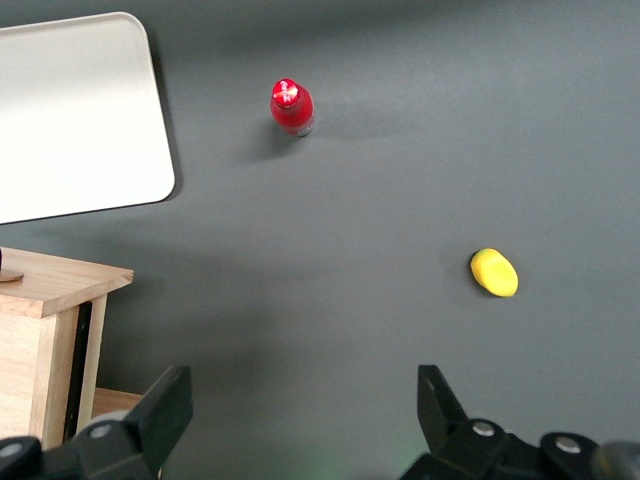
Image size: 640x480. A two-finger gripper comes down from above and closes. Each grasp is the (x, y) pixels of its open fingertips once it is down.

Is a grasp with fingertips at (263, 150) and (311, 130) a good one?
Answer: No

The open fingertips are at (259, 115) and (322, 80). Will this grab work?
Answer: Yes

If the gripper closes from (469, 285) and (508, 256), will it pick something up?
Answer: Yes

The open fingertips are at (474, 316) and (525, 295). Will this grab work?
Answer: No

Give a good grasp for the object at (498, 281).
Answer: [[473, 288], [507, 256]]

